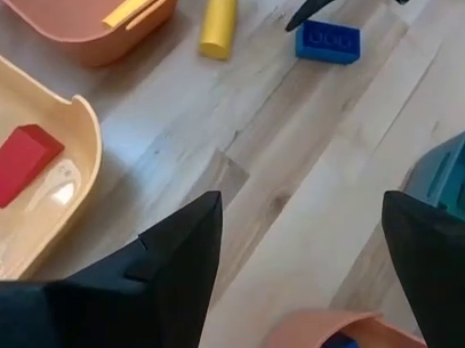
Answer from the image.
Q1. Relative to the gripper, is the blue block near [304, 40] on the left?
(A) Yes (B) No
A1. (B)

Q2. Question for the scene: gripper goes 40 centimeters ahead in its facing direction — is the blue block near [304, 40] still beyond it?
(A) Yes (B) No
A2. (B)

